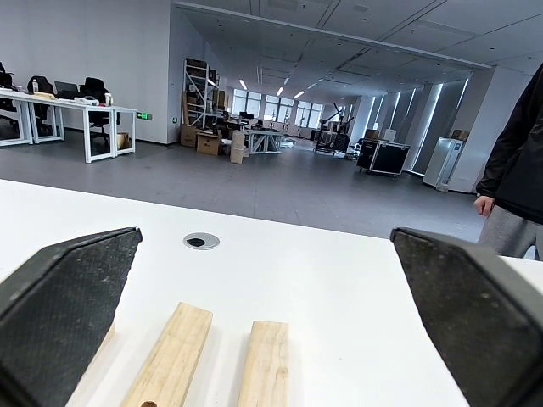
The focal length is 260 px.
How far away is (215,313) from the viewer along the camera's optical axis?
0.904 ft

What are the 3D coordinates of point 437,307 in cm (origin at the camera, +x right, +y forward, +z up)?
(4.7, 7.1, -2.4)

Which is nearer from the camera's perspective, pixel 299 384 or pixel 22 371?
pixel 22 371

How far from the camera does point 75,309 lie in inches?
2.54

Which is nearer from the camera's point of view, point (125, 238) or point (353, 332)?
point (125, 238)

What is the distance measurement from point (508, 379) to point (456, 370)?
16mm

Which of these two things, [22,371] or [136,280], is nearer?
[22,371]

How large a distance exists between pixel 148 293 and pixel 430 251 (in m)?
0.29

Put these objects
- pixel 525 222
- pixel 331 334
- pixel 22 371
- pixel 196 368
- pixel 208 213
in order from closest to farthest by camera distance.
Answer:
pixel 22 371 → pixel 196 368 → pixel 331 334 → pixel 208 213 → pixel 525 222

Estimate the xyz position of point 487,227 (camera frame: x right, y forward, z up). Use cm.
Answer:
(87.1, 102.5, -2.9)

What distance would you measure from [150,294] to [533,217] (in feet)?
4.00

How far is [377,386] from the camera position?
228 mm

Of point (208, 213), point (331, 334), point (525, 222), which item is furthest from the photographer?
point (525, 222)

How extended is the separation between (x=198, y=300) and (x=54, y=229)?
26.2 centimetres

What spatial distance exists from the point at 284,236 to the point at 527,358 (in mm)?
440

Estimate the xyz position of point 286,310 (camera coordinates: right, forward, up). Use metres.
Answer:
(0.021, 0.299, -0.105)

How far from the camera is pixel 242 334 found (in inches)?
10.04

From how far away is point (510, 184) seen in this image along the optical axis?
951 mm

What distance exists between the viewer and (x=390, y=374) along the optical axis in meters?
0.24

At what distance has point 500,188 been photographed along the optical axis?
98.4 cm

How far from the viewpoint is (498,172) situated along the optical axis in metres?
1.02

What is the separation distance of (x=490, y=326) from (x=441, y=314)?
16 mm

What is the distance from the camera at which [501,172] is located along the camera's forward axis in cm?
101.3
